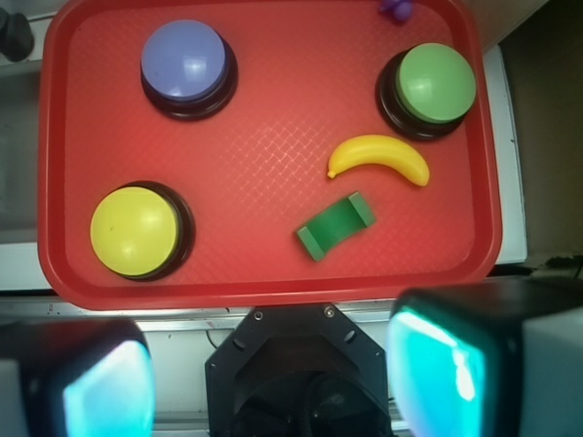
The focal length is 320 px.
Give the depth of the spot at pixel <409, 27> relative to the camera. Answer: 0.314 metres.
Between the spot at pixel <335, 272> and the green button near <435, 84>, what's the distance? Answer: 0.180 metres.
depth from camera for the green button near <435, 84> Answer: 0.268 metres.
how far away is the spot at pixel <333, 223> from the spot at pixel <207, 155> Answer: 0.128 metres.
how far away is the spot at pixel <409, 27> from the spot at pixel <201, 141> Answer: 0.233 metres.
